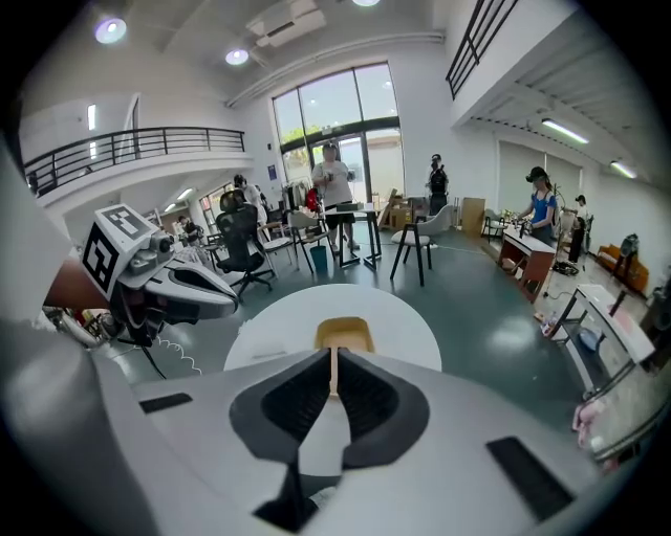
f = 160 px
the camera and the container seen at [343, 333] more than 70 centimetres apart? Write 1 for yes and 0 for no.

0

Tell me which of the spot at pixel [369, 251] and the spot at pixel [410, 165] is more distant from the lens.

The spot at pixel [410, 165]

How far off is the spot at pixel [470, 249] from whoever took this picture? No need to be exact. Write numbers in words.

Two hundred twenty centimetres

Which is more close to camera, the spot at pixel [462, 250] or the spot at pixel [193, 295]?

The spot at pixel [193, 295]

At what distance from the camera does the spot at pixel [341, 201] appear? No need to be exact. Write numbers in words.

Two hundred twenty-two centimetres

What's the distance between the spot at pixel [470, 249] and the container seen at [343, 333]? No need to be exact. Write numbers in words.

Two hundred ninety-seven centimetres

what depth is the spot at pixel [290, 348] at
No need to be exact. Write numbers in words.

Thirty-five centimetres

